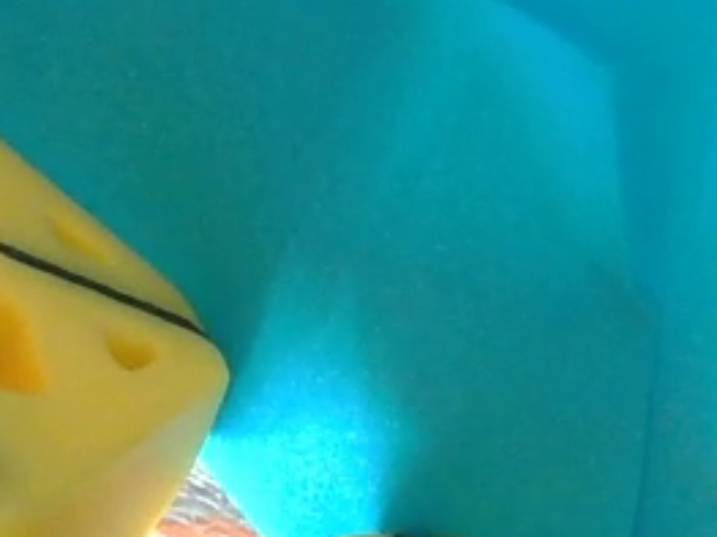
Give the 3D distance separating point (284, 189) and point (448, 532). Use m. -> 0.031 m
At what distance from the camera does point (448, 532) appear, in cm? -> 8.9 cm
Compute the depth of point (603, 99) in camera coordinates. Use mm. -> 66 mm
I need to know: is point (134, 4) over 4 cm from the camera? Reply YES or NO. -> YES
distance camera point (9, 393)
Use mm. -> 63 mm
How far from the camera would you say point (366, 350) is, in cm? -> 8.4 cm
